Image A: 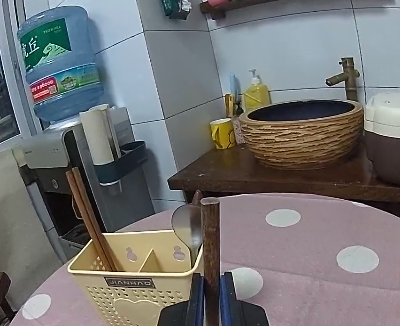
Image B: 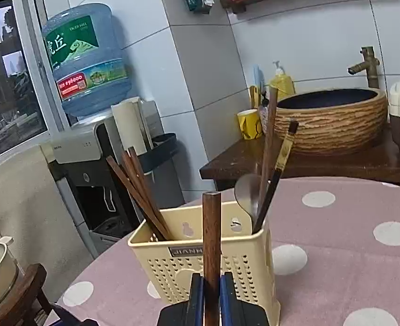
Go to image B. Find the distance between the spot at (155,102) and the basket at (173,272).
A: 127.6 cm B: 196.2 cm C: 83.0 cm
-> C
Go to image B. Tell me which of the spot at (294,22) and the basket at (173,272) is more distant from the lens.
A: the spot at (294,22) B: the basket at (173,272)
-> A
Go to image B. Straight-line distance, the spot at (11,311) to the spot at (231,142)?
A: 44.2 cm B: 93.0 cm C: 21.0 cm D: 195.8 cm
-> B
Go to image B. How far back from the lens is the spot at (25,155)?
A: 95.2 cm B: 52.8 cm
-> A
